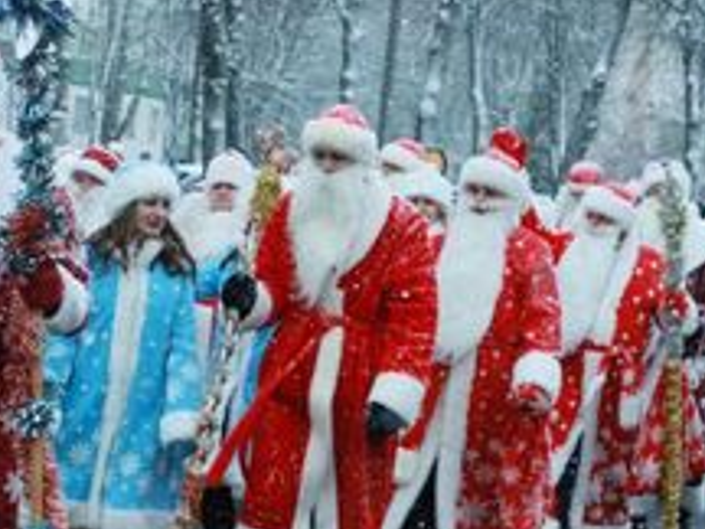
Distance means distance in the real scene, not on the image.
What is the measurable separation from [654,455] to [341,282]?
144 inches

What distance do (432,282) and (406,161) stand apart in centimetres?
294

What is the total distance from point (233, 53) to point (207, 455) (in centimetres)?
2170

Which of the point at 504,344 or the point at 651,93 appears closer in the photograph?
the point at 504,344

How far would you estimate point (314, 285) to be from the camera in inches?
325

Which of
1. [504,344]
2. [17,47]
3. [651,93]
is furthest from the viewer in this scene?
[651,93]

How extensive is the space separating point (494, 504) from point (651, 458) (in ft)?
6.50

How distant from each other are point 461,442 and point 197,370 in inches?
62.3

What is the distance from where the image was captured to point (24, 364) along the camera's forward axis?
6.15 m

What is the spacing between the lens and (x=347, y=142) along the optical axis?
8279mm

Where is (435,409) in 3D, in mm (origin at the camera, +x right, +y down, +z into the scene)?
(355, 621, 9714)

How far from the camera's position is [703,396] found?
40.6ft

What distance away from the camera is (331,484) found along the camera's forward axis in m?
8.35

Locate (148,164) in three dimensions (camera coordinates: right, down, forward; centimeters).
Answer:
(-78, -38, 862)

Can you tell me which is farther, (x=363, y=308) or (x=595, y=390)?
(x=595, y=390)

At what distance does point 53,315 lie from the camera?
6.08 m

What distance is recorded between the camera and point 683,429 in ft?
39.3

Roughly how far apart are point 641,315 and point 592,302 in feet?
0.85

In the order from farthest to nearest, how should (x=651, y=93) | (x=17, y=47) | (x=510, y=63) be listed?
(x=651, y=93)
(x=510, y=63)
(x=17, y=47)

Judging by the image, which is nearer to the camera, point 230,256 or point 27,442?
point 27,442

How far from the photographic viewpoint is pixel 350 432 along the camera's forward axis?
8.35m

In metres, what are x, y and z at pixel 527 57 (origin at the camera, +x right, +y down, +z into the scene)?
(4.79, -5.69, 62.50)

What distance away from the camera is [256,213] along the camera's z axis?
859 cm
